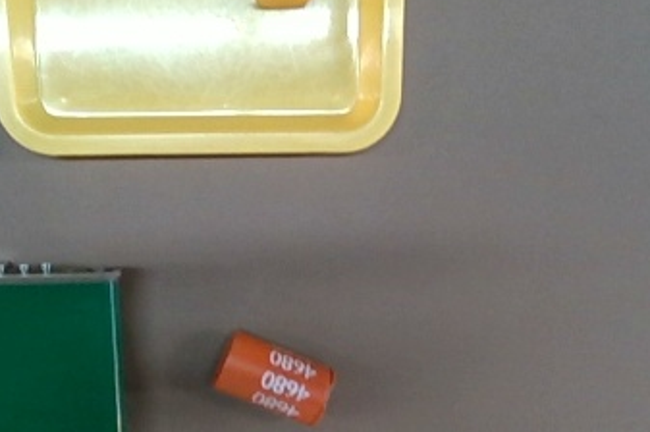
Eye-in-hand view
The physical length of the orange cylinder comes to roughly 8 cm.
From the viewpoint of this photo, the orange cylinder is 52 cm away.
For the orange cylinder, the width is 4 cm.
